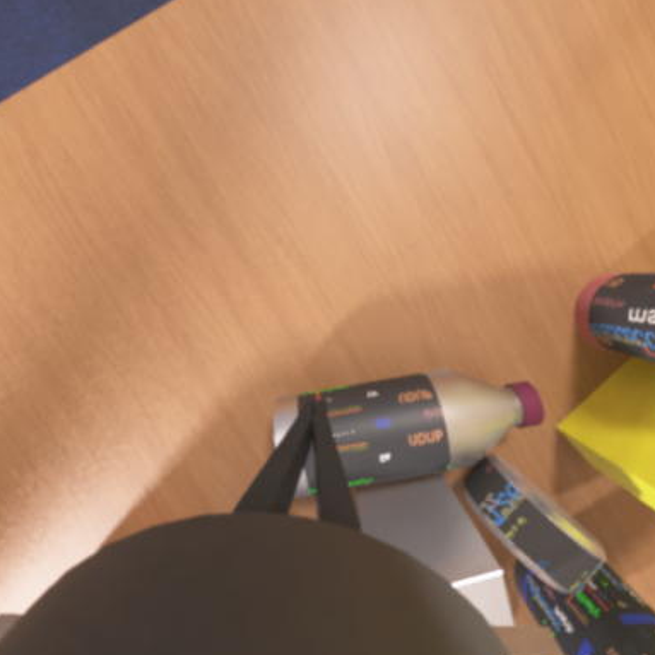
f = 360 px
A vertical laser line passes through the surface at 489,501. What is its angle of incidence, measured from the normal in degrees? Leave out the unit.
69
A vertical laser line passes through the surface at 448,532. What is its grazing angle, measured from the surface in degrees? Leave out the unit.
0
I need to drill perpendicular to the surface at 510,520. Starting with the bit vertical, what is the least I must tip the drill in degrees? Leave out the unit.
49
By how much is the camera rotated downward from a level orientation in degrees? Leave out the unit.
82
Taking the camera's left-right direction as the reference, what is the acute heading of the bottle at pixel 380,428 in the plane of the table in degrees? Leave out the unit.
9
